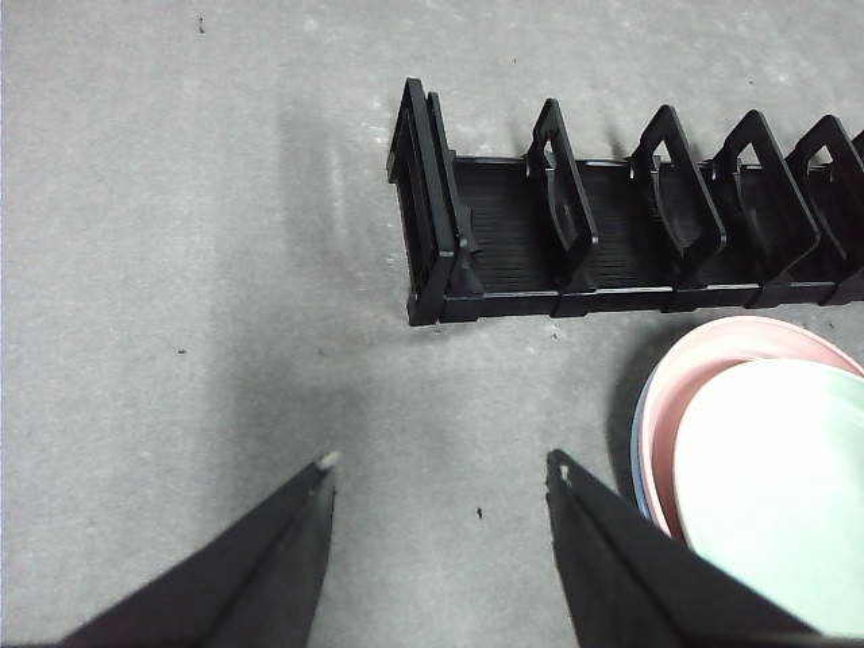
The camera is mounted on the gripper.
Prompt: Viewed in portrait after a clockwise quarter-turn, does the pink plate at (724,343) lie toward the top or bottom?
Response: bottom

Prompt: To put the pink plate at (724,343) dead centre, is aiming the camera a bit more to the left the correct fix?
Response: no

